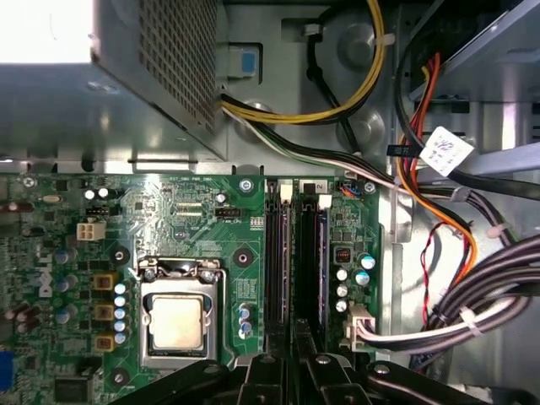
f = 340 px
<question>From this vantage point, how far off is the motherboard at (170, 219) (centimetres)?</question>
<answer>It's about 20.1 centimetres away.</answer>
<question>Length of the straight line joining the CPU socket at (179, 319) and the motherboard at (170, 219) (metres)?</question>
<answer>Estimated: 0.059 metres.</answer>
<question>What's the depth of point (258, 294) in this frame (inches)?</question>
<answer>The camera is 7.8 inches from point (258, 294).</answer>
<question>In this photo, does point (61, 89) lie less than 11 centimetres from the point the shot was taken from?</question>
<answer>Yes.</answer>
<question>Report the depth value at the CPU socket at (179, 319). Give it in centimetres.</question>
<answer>That's 19.5 centimetres.</answer>
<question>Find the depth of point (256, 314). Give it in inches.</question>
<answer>Its depth is about 7.8 inches.</answer>
